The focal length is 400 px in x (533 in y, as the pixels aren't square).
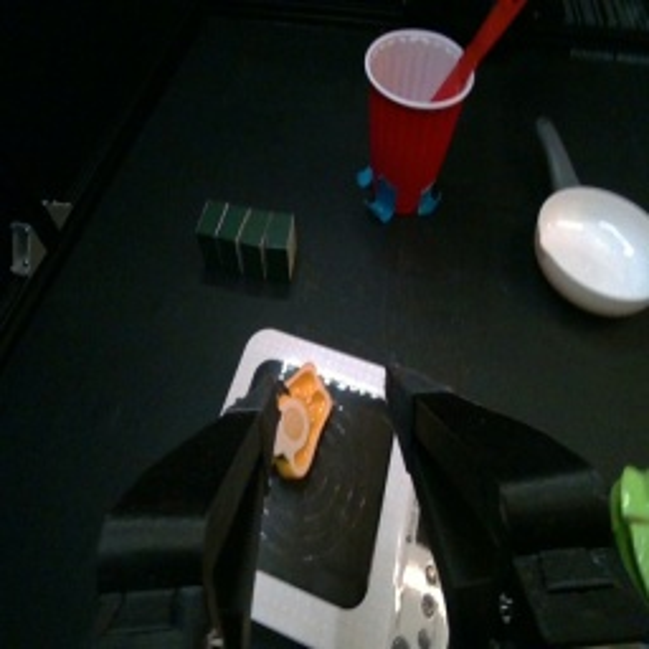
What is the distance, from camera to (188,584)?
69 millimetres

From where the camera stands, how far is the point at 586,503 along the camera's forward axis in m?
0.07

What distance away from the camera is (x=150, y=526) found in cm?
7.0

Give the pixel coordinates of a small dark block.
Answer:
(249, 242)

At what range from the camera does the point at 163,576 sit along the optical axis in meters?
0.07

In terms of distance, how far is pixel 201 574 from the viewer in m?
0.07

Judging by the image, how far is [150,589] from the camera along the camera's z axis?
68 millimetres

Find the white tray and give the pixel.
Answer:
(264, 384)

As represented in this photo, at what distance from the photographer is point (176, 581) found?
0.07 m
